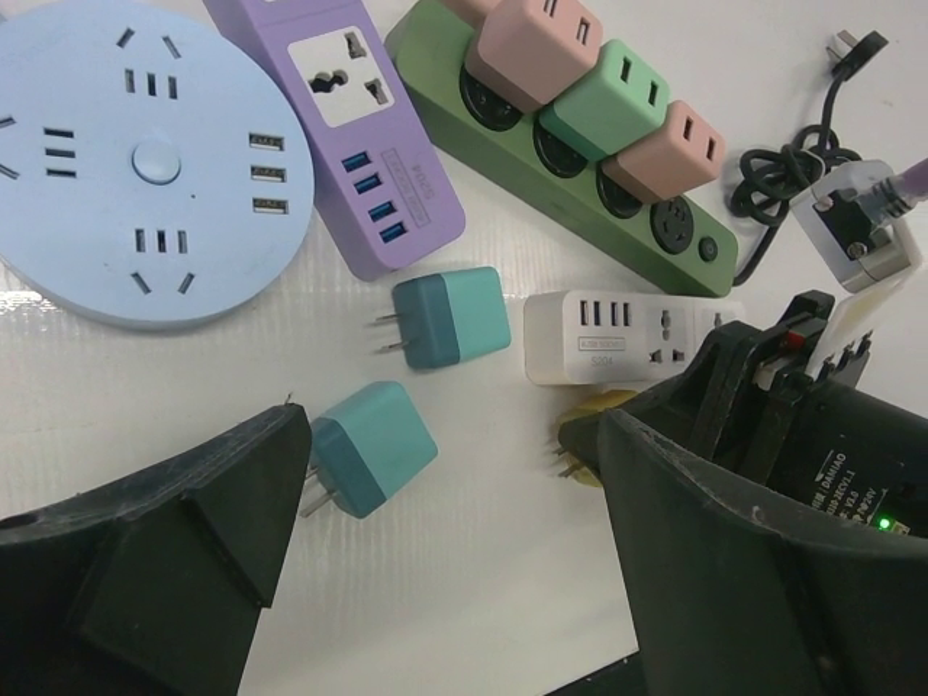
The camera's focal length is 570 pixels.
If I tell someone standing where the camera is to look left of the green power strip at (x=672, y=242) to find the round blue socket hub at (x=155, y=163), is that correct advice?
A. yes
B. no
A.
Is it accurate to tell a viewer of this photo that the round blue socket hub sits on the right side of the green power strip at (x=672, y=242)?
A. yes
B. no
B.
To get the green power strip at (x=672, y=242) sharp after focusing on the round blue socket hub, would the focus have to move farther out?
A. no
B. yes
B.
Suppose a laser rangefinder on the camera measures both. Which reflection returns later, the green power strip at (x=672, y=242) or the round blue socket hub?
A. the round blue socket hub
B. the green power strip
B.
